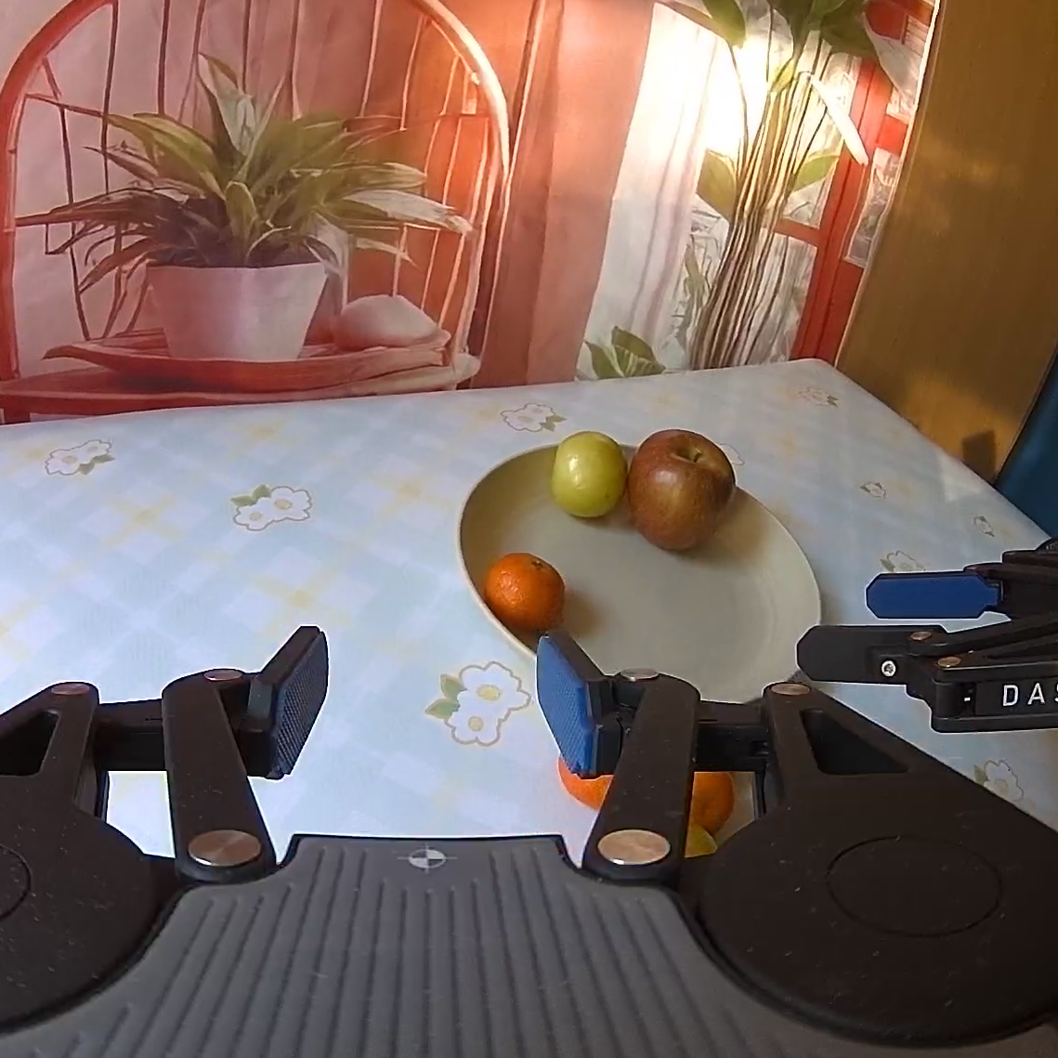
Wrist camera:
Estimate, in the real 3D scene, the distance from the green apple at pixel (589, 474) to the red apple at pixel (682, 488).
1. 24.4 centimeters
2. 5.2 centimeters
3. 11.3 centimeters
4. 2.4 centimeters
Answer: 2. 5.2 centimeters
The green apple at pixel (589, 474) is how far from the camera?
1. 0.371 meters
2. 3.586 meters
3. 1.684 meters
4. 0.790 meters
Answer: 1. 0.371 meters
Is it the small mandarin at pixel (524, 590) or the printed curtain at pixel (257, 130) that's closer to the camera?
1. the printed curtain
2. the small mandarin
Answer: 2. the small mandarin
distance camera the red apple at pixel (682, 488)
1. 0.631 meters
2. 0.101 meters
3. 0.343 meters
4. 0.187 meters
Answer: 3. 0.343 meters
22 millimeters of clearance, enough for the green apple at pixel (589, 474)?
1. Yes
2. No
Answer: 2. No
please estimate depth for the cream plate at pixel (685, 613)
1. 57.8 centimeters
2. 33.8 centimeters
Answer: 2. 33.8 centimeters
